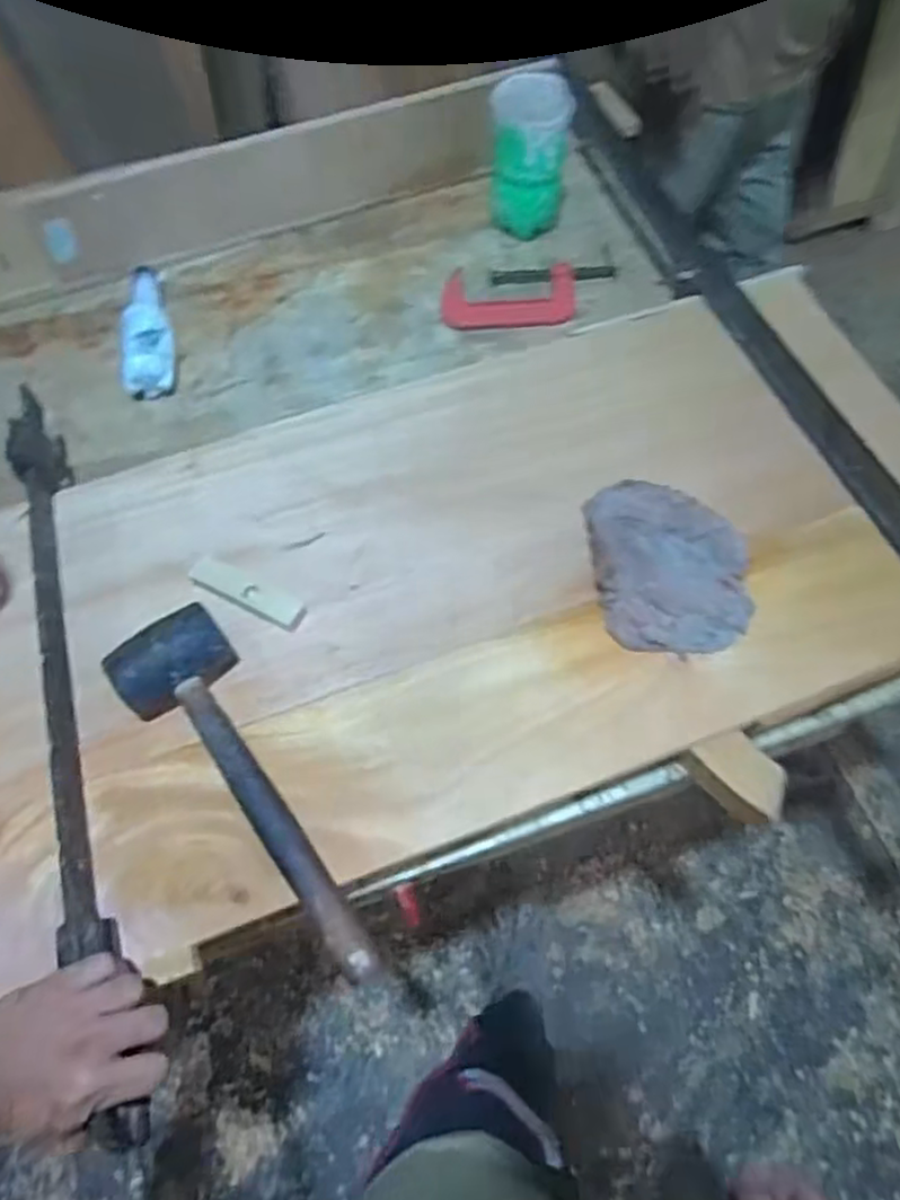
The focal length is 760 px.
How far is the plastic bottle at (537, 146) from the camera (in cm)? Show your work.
Edge pixels: (532, 70), (532, 240)
Physical size ~ 21.4 cm
Size in the image = 240 - 70 = 170 px
Distance from the camera = focal length * physical size / size in the image = 760 * 21.4 / 170 = 95.7 cm
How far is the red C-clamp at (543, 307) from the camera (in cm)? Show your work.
Edge pixels: (442, 289), (612, 276)
Physical size ~ 21.7 cm
Size in the image = sqrt((612 - 442)**2 + (289 - 276)**2) = 170 px
Distance from the camera = focal length * physical size / size in the image = 760 * 21.7 / 170 = 97.0 cm
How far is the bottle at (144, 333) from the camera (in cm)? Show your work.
Edge pixels: (145, 266), (149, 400)
Physical size ~ 16.3 cm
Size in the image = sqrt((149 - 145)**2 + (400 - 266)**2) = 134 px
Distance from the camera = focal length * physical size / size in the image = 760 * 16.3 / 134 = 92.4 cm
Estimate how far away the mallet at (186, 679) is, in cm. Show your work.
Edge pixels: (140, 630), (382, 970)
Physical size ~ 33.3 cm
Size in the image = sqrt((382 - 140)**2 + (970 - 630)**2) = 417 px
Distance from the camera = focal length * physical size / size in the image = 760 * 33.3 / 417 = 60.7 cm
